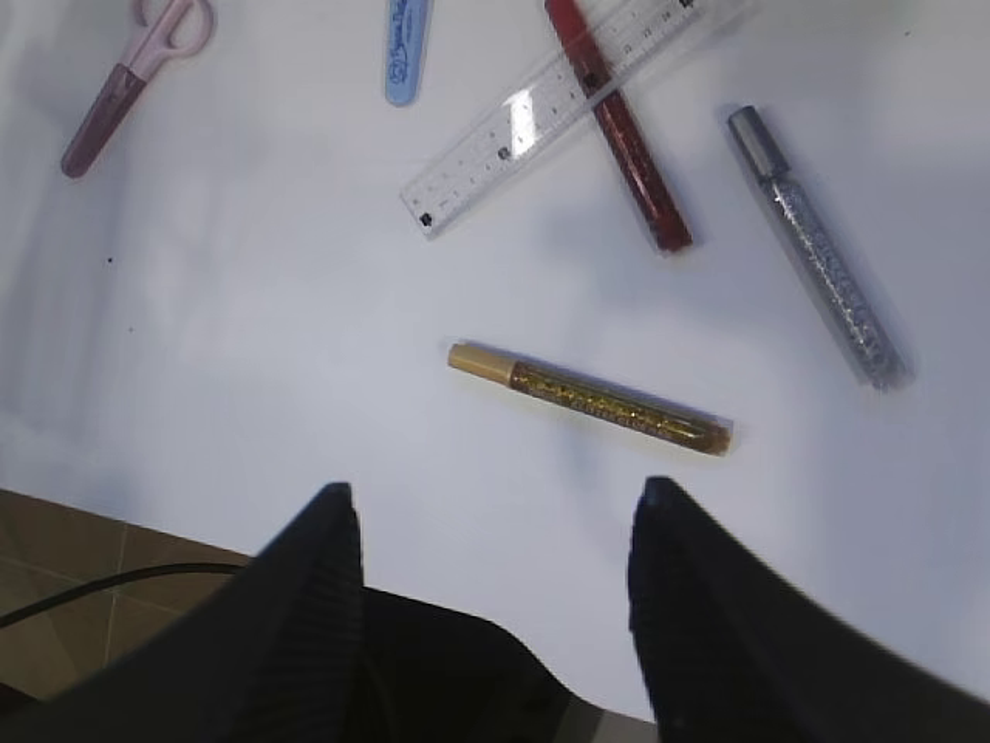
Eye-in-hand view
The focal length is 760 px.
> Trimming the picture from its right side, which would disappear sooner: the ruler @ (523,124) or the gold glue pen @ (699,432)?
A. the gold glue pen
B. the ruler
A
> Horizontally speaking, is the ruler @ (523,124) between the scissors @ (152,47) and the left edge of the image?
A. yes
B. no
B
> If a laser dot intended for the scissors @ (152,47) fell on the gold glue pen @ (699,432), would the dot be off to the right or left of where it should be?
A. left
B. right
B
